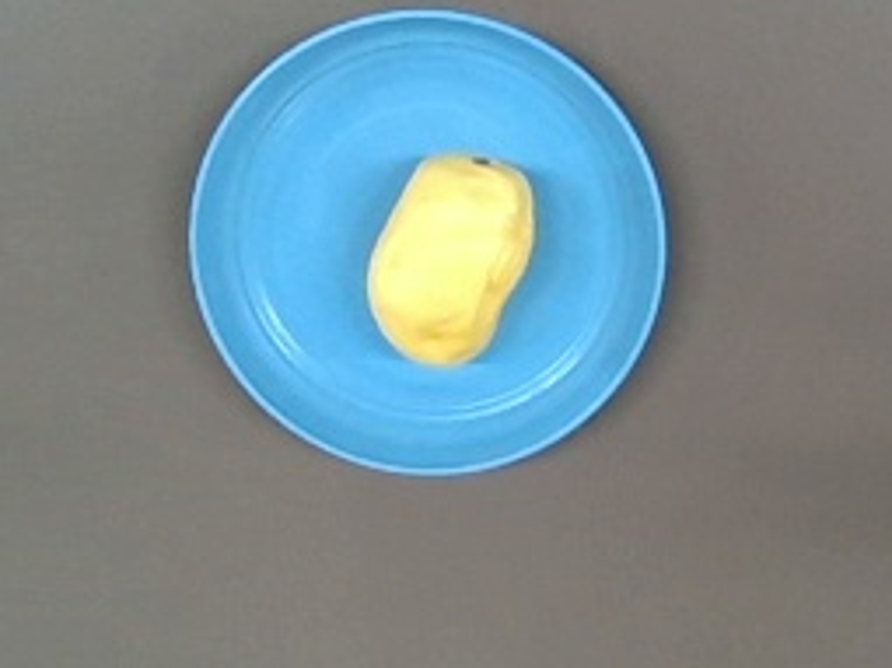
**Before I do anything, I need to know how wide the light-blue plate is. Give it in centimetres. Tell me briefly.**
About 20.0 cm, judging by the image.

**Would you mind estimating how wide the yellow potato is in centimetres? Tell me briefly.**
Approximately 5.6 cm.

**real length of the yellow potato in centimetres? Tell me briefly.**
around 8.7 cm

